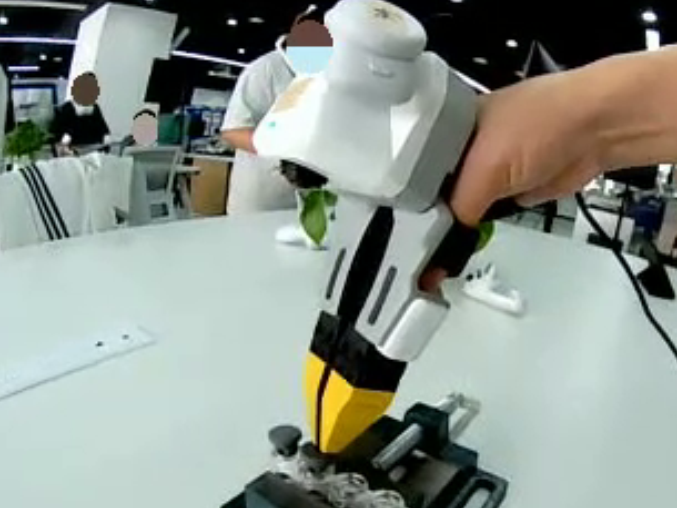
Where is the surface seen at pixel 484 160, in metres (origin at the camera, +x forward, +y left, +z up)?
(0.191, -0.060, 0.041)

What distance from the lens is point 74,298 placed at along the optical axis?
23.70 inches

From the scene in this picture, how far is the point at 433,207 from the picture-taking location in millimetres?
193

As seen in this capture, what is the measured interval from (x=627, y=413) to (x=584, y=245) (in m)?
1.337

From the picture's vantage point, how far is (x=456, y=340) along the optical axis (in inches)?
22.29

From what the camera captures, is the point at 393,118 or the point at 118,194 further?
the point at 118,194

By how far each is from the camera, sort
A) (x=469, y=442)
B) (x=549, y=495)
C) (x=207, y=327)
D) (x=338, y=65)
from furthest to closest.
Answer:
(x=207, y=327), (x=469, y=442), (x=549, y=495), (x=338, y=65)

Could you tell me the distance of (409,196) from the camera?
0.186 m

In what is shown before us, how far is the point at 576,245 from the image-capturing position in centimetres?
154.1

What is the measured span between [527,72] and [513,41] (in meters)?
3.675

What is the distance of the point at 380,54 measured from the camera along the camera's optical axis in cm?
16.0

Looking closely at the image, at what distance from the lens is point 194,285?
27.29 inches

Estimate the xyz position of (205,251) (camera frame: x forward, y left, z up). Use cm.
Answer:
(89.6, 26.2, 1.1)

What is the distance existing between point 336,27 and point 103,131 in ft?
14.002

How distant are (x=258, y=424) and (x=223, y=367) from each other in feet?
0.359

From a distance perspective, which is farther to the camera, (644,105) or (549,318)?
(549,318)

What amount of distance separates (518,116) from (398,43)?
0.066 m

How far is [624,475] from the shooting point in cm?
29.5

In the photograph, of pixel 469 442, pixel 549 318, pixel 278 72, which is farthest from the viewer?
pixel 278 72

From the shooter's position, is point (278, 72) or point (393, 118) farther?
point (278, 72)

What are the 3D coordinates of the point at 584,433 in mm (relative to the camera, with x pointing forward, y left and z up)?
(359, -219, -162)

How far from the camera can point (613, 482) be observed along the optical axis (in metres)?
0.288

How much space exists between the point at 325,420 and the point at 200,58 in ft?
21.684
